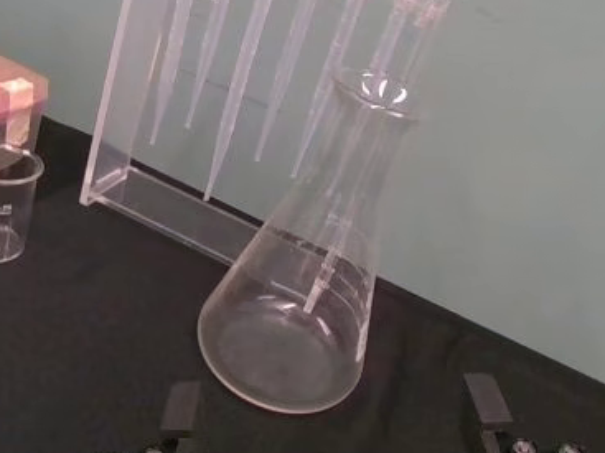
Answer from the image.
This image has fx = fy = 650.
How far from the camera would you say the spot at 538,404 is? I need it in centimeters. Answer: ~37.5 centimeters
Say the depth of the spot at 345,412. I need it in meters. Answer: ~0.322 meters
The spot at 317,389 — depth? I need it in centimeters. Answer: ~32.1 centimeters
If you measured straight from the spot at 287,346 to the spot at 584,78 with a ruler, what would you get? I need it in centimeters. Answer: ~40.6 centimeters
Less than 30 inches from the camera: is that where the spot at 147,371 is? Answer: yes
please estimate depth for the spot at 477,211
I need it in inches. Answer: ~26.0 inches
